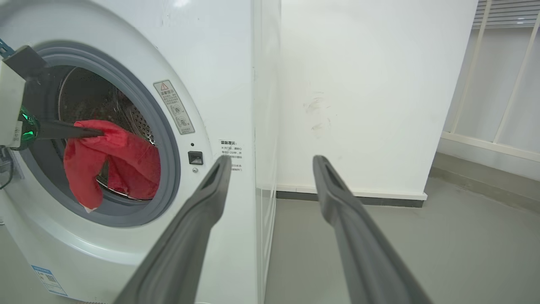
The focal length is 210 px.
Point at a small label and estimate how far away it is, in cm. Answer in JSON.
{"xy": [163, 87], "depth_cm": 29.7}
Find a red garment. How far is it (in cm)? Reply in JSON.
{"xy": [130, 153], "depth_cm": 34.8}
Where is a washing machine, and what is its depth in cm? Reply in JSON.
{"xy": [173, 58], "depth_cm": 26.2}
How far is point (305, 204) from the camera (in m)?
1.006
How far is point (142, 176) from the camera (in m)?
0.435
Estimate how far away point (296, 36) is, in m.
0.797
